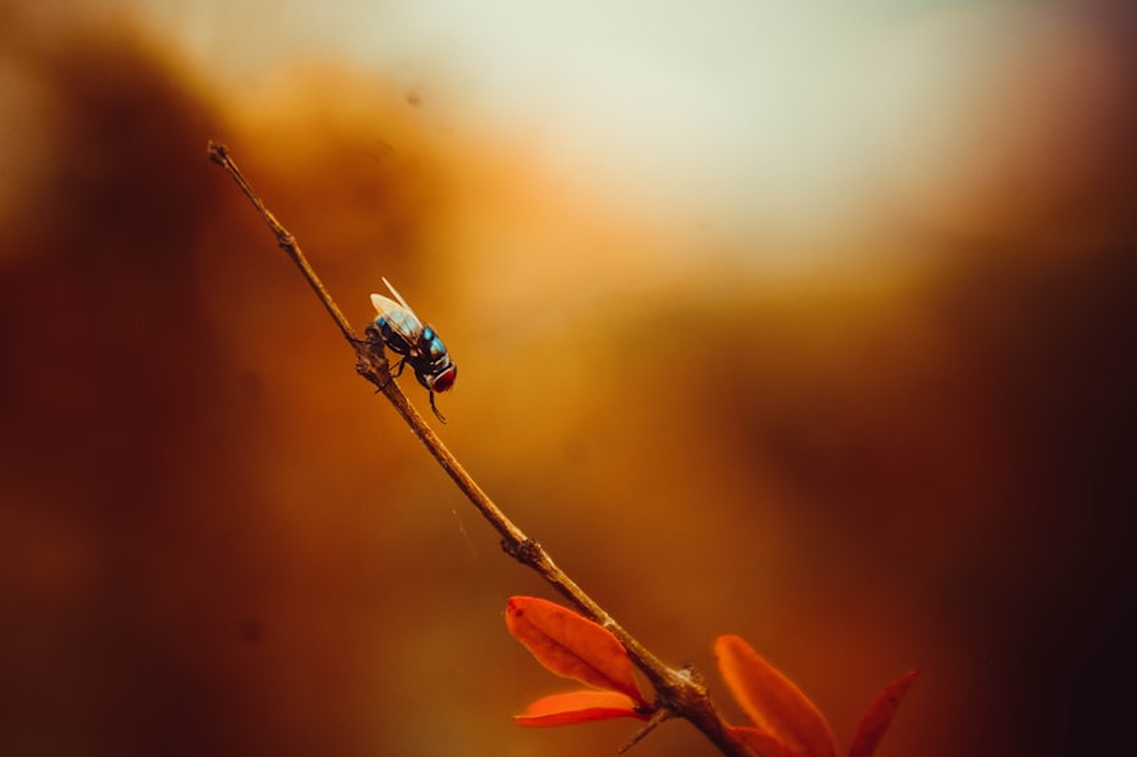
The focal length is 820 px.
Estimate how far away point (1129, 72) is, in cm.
7.3
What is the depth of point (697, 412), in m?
0.08
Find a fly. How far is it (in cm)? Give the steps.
Location: (414, 345)
Edge pixels: (381, 277), (446, 421)
Size in pixels = √((446 - 381)² + (421 - 277)²) = 158 px
Real size ≈ 1.2 cm
Depth = focal length · real size / size in pixels = 820 · 1.2 / 158 = 6.2 cm
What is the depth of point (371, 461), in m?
0.08
